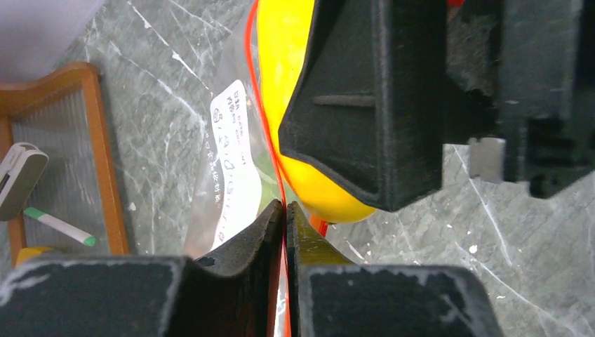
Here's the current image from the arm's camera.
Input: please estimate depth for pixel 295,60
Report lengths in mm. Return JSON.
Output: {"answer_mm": 127}
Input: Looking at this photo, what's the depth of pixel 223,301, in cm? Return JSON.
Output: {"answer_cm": 4.8}
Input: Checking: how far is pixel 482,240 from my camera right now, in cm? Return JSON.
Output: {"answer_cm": 28.1}
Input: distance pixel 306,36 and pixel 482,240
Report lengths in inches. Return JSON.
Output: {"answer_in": 10.3}
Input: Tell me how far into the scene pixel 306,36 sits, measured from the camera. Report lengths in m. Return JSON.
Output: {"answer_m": 0.125}
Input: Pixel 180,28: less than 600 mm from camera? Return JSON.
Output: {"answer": true}
